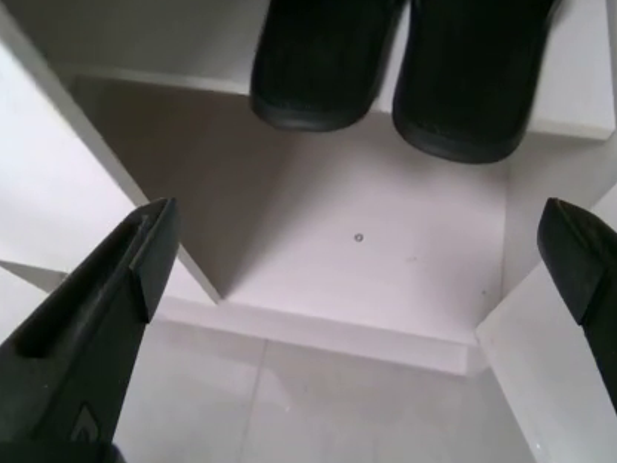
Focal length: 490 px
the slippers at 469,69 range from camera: 238 mm
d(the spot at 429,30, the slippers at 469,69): 30 mm
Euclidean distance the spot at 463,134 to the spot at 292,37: 103 mm
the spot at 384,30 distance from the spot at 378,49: 12 mm
